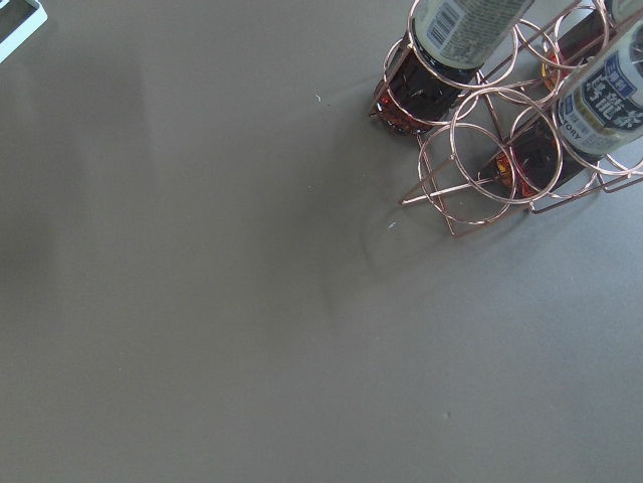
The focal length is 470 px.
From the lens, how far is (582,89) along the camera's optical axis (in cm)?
32.7

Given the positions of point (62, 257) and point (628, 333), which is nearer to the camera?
point (62, 257)

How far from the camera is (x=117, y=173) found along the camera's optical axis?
39.1 centimetres

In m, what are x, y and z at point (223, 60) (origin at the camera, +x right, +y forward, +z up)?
(-0.091, 0.433, 0.170)

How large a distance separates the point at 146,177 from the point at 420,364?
28.5 centimetres

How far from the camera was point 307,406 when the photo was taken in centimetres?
38.1

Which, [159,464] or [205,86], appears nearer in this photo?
[159,464]

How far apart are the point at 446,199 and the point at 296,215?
0.481 feet

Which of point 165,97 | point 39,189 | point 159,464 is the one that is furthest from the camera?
point 165,97

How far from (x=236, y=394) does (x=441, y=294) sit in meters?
0.20

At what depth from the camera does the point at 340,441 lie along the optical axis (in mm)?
380

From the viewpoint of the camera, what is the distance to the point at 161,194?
1.295ft

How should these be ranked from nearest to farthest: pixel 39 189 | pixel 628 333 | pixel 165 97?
pixel 39 189 → pixel 165 97 → pixel 628 333

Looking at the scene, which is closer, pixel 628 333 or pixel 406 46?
pixel 406 46

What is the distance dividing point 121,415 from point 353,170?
0.919 ft

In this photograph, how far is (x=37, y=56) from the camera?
0.40 metres

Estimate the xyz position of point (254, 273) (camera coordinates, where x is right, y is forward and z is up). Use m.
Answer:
(-0.057, 0.396, -0.025)

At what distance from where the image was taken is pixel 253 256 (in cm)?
39.9

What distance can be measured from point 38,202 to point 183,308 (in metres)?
0.14

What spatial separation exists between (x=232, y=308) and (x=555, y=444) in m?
0.31

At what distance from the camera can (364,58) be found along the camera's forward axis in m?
0.46

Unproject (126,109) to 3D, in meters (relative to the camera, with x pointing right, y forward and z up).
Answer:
(-0.170, 0.405, 0.117)

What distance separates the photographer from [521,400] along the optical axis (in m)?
0.42
